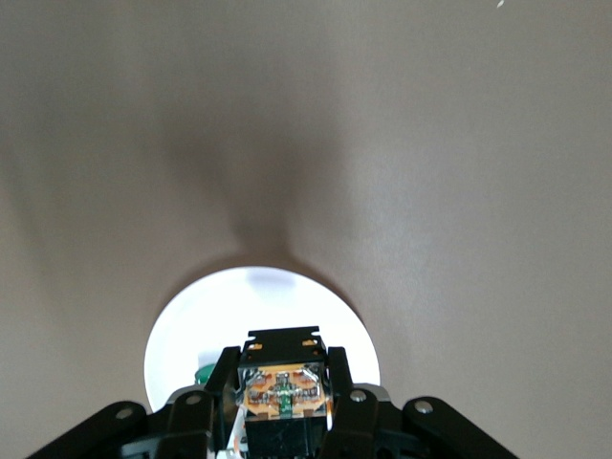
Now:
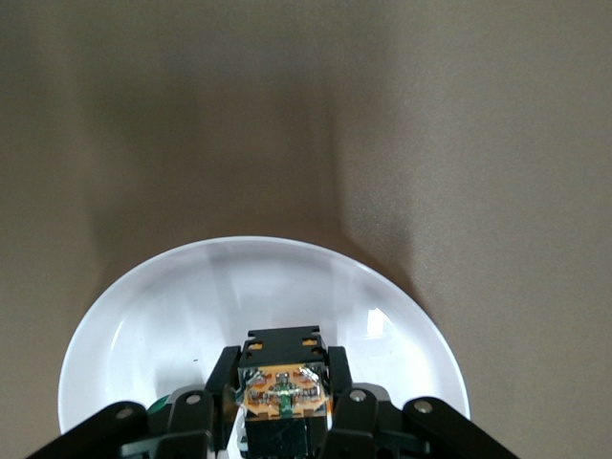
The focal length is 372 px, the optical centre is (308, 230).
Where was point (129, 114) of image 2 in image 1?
[173, 208]
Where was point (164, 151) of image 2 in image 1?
[194, 226]
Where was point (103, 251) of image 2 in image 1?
[163, 285]
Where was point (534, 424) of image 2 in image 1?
[426, 365]
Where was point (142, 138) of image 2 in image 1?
[181, 220]
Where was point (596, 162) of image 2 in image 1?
[428, 209]
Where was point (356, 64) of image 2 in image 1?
[291, 172]
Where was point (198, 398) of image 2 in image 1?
on the gripper
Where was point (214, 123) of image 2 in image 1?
[219, 209]
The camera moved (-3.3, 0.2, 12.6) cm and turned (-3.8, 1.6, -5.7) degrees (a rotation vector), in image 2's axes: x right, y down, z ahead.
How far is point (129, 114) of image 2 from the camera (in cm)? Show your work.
Match in image 1: (173, 208)
Lens distortion: small
With the camera's turn undone = (173, 208) rotated by (3.8, -1.6, 5.7) degrees = (164, 169)
Disparity in y = 169 - 114 = 55 px
Pixels from centre = 169 - 230 = -61 px
Depth = (focal length * move down - pixels from centre * move ahead) / disparity = (372 * 0.2 - (-61) * 12.6) / 55 = (74.4 - (-768.6)) / 55 = 843 / 55 = 15.3 cm
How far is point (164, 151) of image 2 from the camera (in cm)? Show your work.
Match in image 1: (194, 226)
Lens distortion: small
With the camera's turn undone = (194, 226) rotated by (3.8, -1.6, 5.7) degrees = (184, 189)
Disparity in y = 189 - 151 = 38 px
Pixels from centre = 189 - 230 = -41 px
Depth = (focal length * move down - pixels from centre * move ahead) / disparity = (372 * 0.2 - (-41) * 12.6) / 38 = (74.4 - (-516.6)) / 38 = 591 / 38 = 15.6 cm
